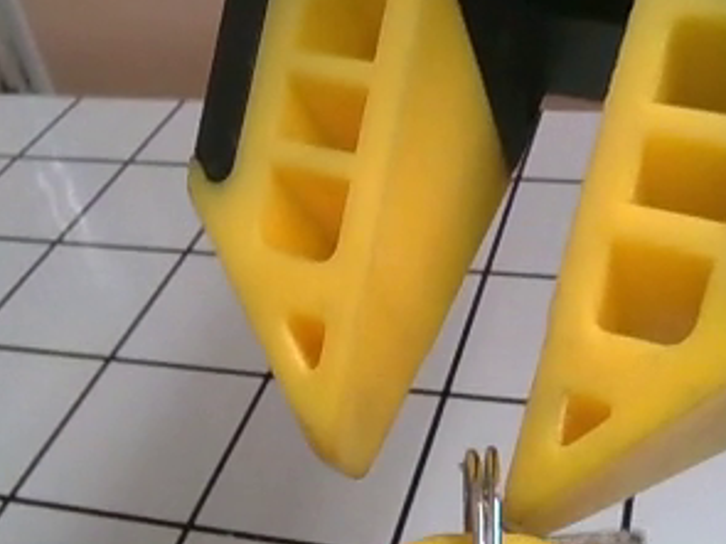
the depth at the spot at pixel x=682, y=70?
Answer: 4.1 in
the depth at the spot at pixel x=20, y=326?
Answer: 24.2 in
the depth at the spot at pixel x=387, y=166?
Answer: 4.4 in
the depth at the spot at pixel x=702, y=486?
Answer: 17.0 in
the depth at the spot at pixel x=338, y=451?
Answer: 4.4 in
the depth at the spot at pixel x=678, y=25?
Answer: 4.0 in
